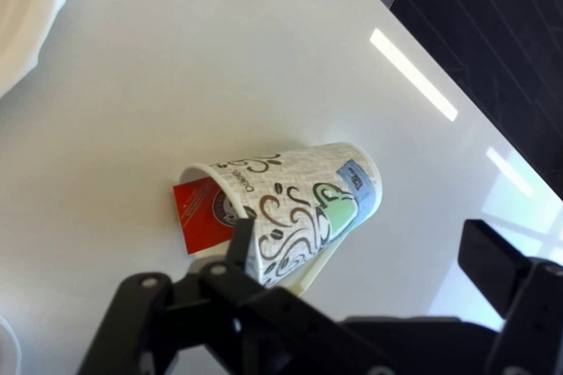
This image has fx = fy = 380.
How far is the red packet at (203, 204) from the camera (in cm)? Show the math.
Physical size ≈ 4.7 cm
Edges: (197, 180), (215, 245)
Size in pixels = √((215 - 197)² + (245 - 180)²) = 67 px
Depth = focal length × physical size / size in pixels = 380 × 4.7 / 67 = 26.7 cm
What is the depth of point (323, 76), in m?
0.280
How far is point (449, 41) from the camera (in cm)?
148.7
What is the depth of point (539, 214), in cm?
50.6
